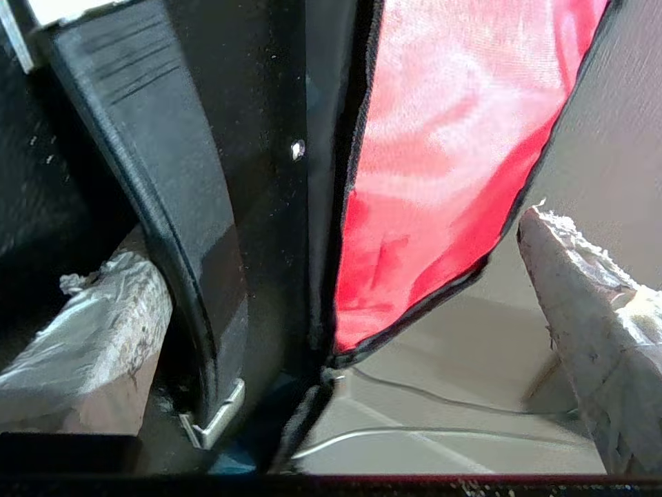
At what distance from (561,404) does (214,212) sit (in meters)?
0.538

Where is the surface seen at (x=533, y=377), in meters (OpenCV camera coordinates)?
(0.234, 0.149, 0.520)

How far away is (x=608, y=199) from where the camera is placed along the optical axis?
1.145ft

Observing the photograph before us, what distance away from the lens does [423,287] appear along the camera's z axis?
0.272m

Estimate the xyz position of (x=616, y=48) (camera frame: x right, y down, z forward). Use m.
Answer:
(0.181, -0.127, 0.287)

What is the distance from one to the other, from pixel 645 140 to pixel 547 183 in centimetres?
7.4

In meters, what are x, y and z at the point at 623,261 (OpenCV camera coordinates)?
(0.239, 0.011, 0.371)

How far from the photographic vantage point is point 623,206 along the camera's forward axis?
34.4 centimetres

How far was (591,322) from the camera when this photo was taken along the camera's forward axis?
0.091m

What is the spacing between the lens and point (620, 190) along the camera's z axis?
1.113ft

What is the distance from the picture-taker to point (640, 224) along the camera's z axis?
34.6 centimetres

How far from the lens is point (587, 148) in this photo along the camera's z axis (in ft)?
1.096

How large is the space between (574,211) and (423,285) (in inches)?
7.18

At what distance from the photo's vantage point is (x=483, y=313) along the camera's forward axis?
1.655 ft

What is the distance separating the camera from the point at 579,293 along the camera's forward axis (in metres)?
0.095

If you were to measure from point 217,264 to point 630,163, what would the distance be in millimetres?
324
